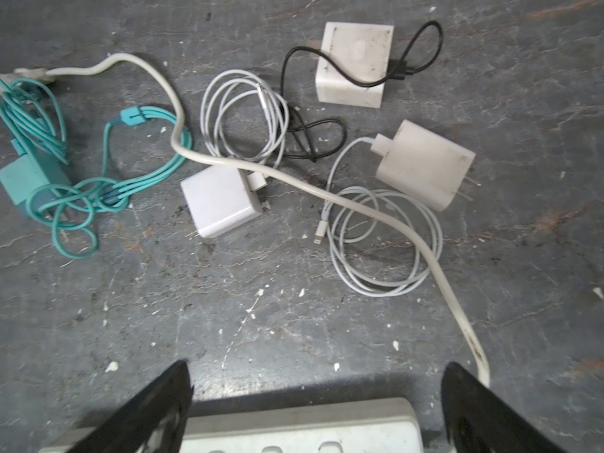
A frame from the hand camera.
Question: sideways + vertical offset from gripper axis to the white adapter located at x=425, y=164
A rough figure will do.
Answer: right by 8 cm; up by 4 cm

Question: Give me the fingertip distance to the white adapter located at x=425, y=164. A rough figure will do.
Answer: approximately 16 cm

